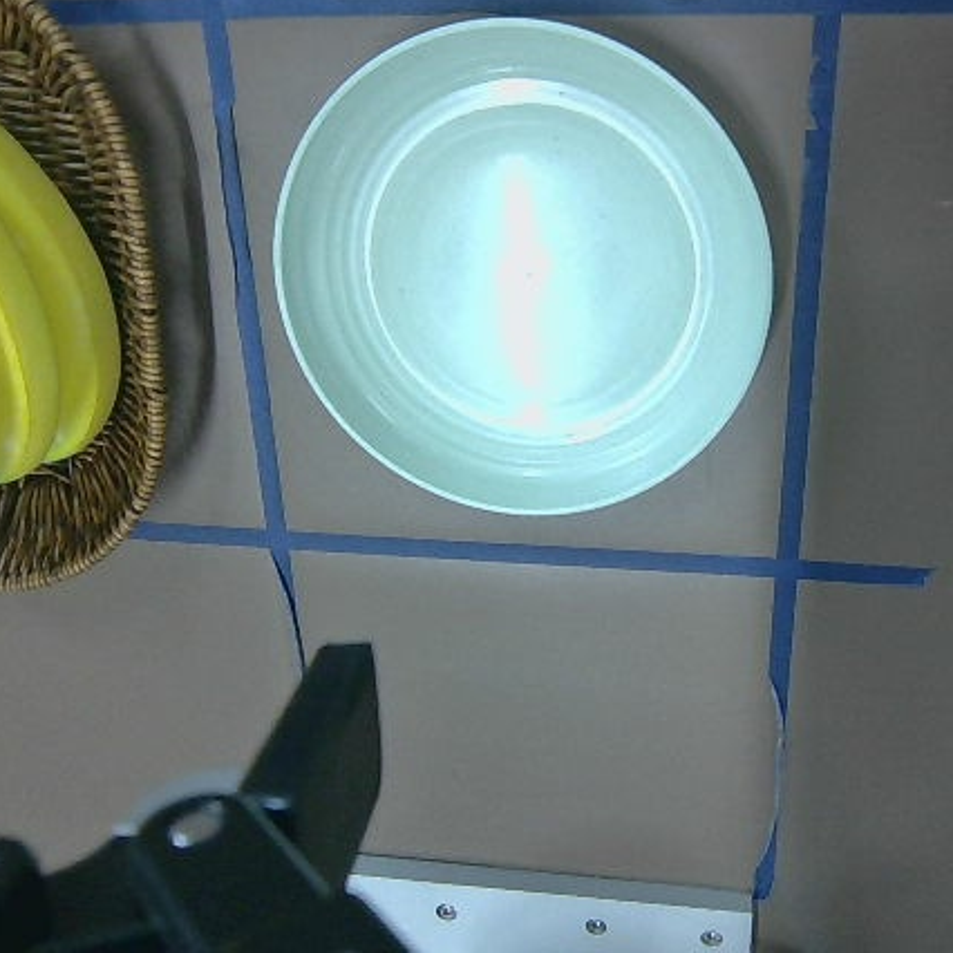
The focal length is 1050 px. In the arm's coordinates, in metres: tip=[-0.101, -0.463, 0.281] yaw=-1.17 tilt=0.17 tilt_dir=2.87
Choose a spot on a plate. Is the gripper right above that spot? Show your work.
Plate: at (522, 249)
Going straight down, the gripper lands at: (729, 285)
Gap right in the image: about -0.083 m
Gap up in the image: about 0.012 m
Image right, in the arm's axes = (cos(yaw), sin(yaw)) = (cos(-1.17), sin(-1.17)) = (0.390, -0.921)
Image up, in the arm's axes = (-sin(yaw), cos(yaw)) = (0.921, 0.390)
Move = gap right * image right + gap up * image up = -0.083 * (0.390, -0.921) + 0.012 * (0.921, 0.390) = (-0.021, 0.081) m
Goal = tip + move = (-0.101, -0.463) + (-0.021, 0.081) = (-0.122, -0.382) m
Length of the move = sqrt((-0.021)^2 + 0.081^2) = 0.084 m
Lined up (within 0.02 m)? 0.084 >= 0.02, so no
